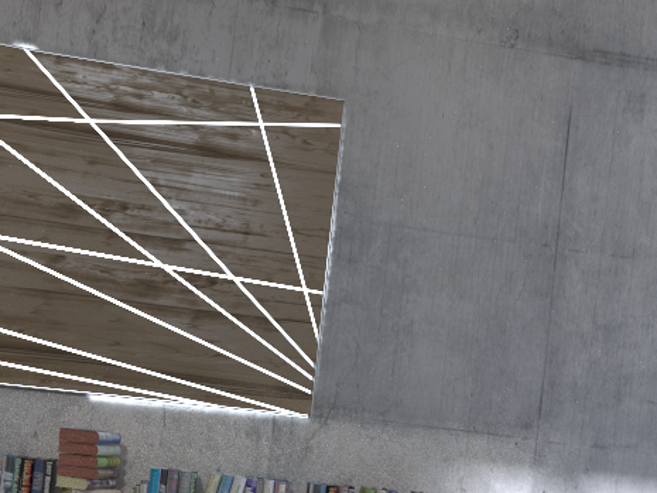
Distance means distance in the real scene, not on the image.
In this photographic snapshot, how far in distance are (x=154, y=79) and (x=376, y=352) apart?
1.62 m

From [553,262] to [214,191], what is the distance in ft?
5.49

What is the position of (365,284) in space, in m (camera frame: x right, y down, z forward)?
(0.18, 0.18, 5.98)

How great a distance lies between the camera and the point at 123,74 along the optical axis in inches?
235

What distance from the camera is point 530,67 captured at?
6.19 meters

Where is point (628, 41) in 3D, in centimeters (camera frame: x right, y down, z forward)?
(150, -102, 626)

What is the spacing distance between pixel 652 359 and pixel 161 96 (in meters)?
2.68

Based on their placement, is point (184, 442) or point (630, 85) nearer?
point (184, 442)

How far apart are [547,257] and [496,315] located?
388mm

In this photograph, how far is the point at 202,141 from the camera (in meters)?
5.97

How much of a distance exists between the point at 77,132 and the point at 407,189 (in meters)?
1.54

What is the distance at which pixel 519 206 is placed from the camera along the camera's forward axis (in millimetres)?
6101

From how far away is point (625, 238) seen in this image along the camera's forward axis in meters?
6.14

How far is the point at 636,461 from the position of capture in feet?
19.7

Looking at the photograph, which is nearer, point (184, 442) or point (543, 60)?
point (184, 442)

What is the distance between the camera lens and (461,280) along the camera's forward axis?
6029mm

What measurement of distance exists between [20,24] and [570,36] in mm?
2597

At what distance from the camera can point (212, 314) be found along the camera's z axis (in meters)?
5.87

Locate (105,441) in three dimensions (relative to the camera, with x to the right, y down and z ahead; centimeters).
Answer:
(-97, 85, 547)

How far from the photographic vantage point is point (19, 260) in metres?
5.76
